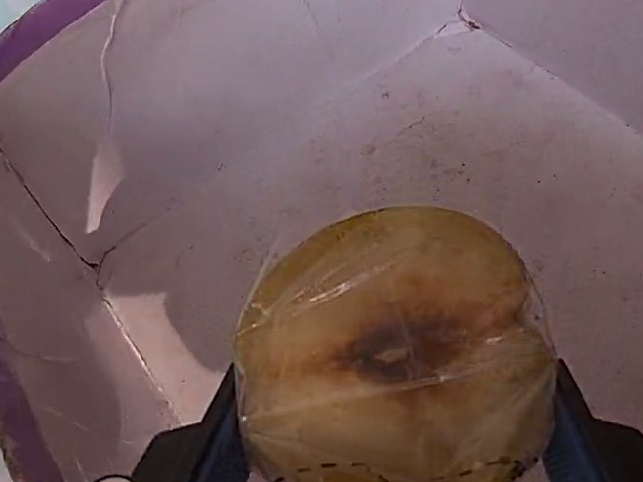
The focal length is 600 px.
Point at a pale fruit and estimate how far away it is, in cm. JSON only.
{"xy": [394, 358], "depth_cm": 10.4}
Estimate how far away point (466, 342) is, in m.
0.107
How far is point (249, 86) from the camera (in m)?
0.261
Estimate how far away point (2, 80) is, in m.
0.170
